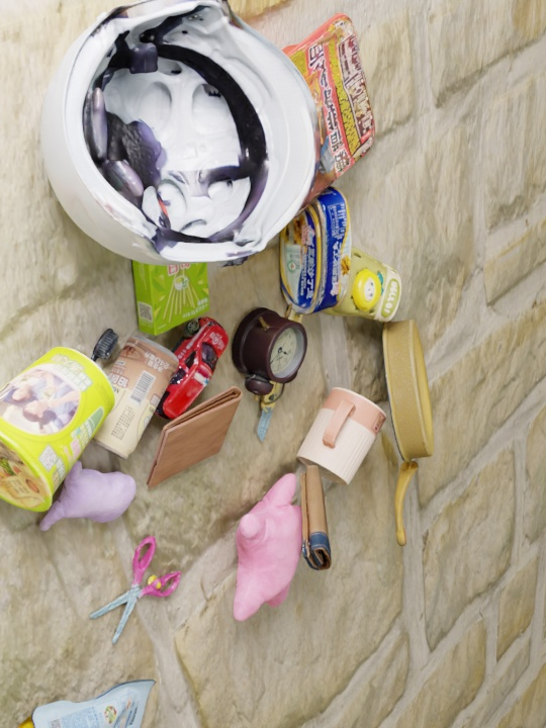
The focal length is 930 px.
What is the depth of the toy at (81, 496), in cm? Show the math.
Edges: (39, 528), (135, 482)
True size ≈ 10.9 cm
Size in the image = √((135 − 39)² + (528 − 482)²) = 106 px
Distance = focal length × true size / size in the image = 930 × 10.9 / 106 = 95.6 cm
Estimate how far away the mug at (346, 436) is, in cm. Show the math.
Edges: (361, 395), (322, 469)
True size ≈ 11.0 cm
Size in the image = √((361 − 322)² + (469 − 395)²) = 84 px
Distance = focal length × true size / size in the image = 930 × 11.0 / 84 = 121.8 cm
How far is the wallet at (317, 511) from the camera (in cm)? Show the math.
Edges: (311, 465), (317, 570)
True size ≈ 13.7 cm
Size in the image = √((317 − 311)² + (570 − 465)²) = 105 px
Distance = focal length × true size / size in the image = 930 × 13.7 / 105 = 121.3 cm
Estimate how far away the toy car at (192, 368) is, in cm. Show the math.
Edges: (215, 319), (166, 419)
True size ≈ 11.8 cm
Size in the image = √((215 − 166)² + (419 − 319)²) = 111 px
Distance = focal length × true size / size in the image = 930 × 11.8 / 111 = 98.9 cm
